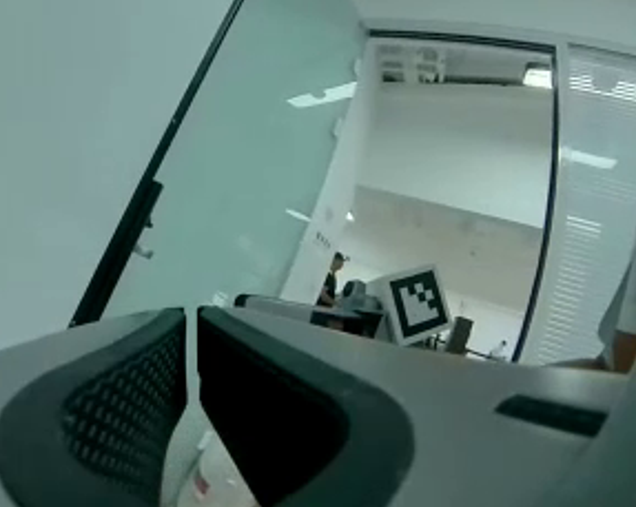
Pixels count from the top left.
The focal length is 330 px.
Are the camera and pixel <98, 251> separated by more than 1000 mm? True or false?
false
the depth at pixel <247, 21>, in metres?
~0.752 m
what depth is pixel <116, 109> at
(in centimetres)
~32.4 cm
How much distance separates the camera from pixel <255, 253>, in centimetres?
~111.4 cm
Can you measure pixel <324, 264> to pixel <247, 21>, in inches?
~69.9 in
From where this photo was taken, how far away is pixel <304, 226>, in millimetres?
~1287 mm
